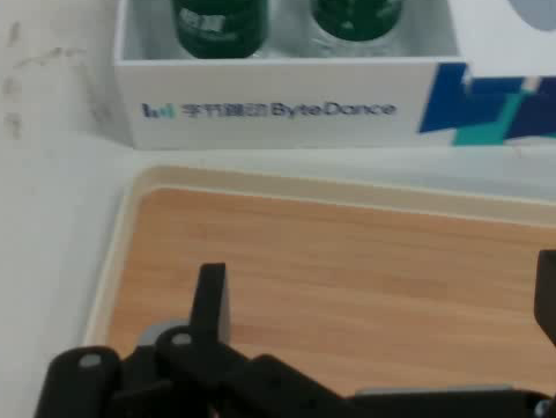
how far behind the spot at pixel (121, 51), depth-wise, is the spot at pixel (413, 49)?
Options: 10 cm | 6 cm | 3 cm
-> 10 cm
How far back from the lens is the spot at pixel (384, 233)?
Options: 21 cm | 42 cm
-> 42 cm
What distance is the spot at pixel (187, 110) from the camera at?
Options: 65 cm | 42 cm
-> 42 cm
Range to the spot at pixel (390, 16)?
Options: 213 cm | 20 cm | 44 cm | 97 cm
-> 44 cm
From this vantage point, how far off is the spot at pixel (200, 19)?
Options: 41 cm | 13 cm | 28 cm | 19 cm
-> 41 cm
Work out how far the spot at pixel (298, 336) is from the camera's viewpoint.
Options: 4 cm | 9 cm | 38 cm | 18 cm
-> 38 cm
